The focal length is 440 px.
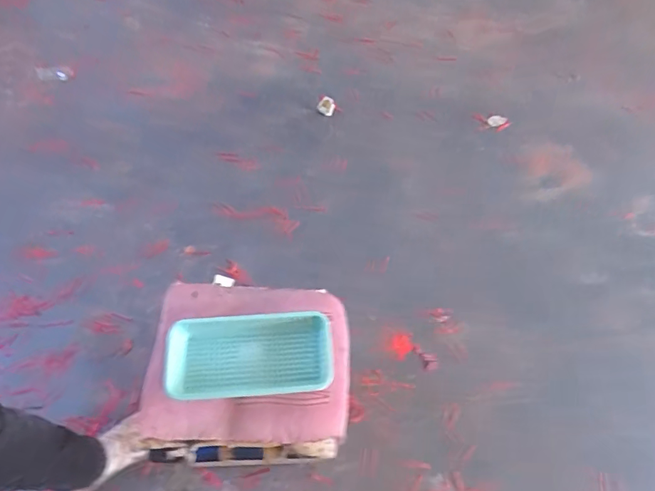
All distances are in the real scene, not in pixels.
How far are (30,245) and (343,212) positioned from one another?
0.850 m

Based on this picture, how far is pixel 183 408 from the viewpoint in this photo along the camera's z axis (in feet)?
2.425

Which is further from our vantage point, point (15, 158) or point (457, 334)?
point (15, 158)

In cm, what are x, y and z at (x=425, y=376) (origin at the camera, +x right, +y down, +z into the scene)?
(22.8, 30.7, 103.6)

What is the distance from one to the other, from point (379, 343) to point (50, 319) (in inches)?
31.91

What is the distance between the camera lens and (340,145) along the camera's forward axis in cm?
138.2

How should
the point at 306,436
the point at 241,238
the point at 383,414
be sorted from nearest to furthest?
the point at 306,436 < the point at 383,414 < the point at 241,238

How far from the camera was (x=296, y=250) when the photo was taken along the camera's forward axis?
116.2 cm

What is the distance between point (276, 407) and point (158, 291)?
53.1 centimetres

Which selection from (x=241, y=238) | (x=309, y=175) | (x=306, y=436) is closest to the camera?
(x=306, y=436)

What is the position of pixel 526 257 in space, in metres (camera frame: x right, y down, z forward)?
(0.528, 0.032, 1.179)

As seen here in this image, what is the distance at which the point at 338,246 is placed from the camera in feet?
3.794

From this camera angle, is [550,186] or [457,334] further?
[550,186]

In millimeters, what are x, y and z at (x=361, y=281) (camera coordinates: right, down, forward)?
(89, 92, 1140)

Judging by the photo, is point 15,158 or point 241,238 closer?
point 241,238

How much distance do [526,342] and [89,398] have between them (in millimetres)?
1038

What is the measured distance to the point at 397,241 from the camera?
3.845ft

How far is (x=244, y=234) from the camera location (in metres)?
1.178

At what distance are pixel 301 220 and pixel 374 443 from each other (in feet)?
1.891

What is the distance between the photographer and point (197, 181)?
4.238 feet

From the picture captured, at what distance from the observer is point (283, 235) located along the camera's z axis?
1.176 m

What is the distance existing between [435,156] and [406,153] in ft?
0.361

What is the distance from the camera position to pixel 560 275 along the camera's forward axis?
3.815 feet
